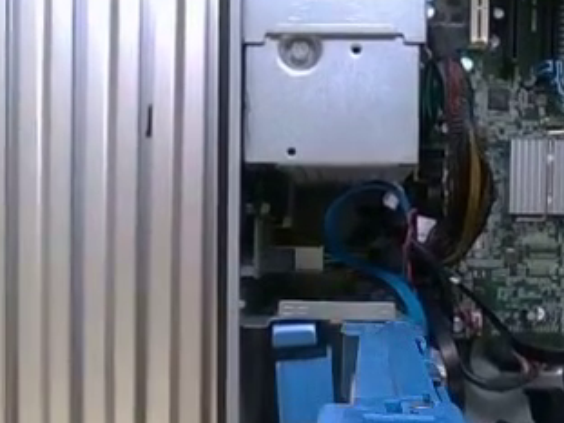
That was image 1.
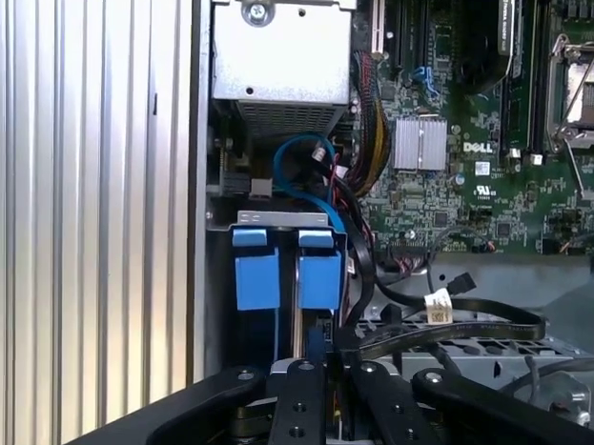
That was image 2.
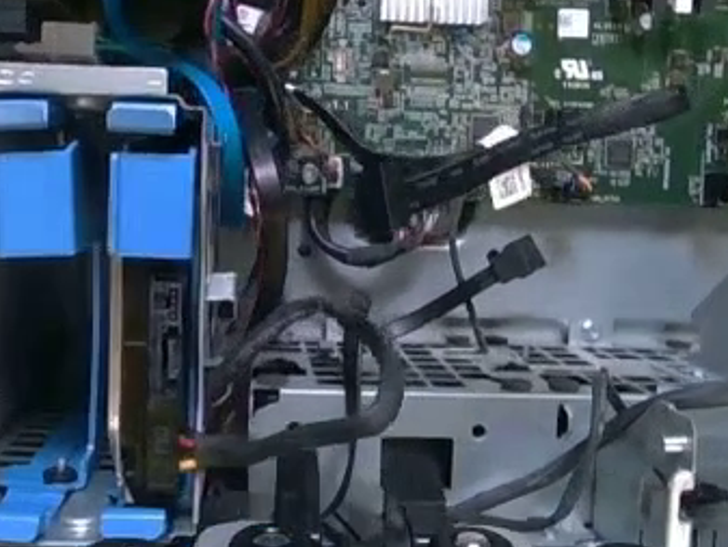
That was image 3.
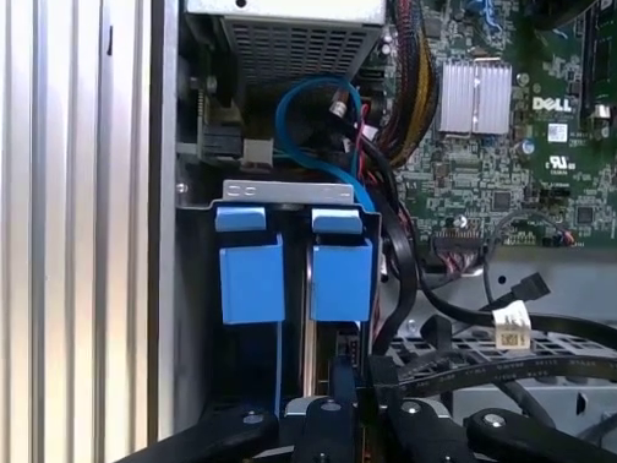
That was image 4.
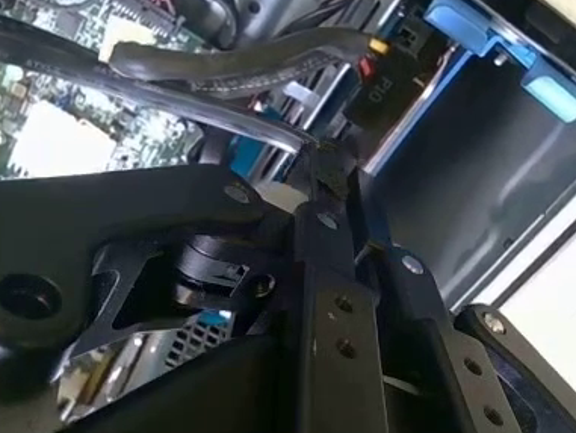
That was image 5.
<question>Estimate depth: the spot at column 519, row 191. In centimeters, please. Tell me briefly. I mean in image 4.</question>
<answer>Looks like 30.5 cm.</answer>
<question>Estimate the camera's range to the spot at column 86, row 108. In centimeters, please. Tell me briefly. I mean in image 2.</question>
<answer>Depth: 32.5 cm.</answer>
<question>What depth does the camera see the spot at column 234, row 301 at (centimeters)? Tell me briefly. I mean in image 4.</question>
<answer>Looks like 16.3 cm.</answer>
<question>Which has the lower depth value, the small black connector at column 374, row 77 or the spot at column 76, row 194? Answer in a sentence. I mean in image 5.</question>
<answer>The spot at column 76, row 194 is in front.</answer>
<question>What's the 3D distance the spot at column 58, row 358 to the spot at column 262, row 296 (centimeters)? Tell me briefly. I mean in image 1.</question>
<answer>About 19.3 cm apart.</answer>
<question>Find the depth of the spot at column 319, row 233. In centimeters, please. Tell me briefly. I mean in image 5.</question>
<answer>Estimated at 11.0 cm.</answer>
